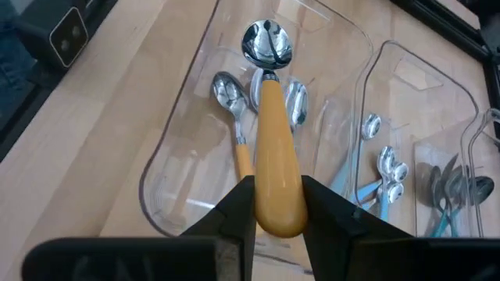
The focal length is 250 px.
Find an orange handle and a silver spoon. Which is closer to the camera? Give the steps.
Orange handle: pixel (280, 201), depth ≈ 8.4 cm
Silver spoon: pixel (370, 127), depth ≈ 36.1 cm
Compare the depths: 8.4 < 36.1
Answer: orange handle
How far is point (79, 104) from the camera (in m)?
0.239
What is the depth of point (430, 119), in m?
0.445
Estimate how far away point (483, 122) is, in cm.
32.4
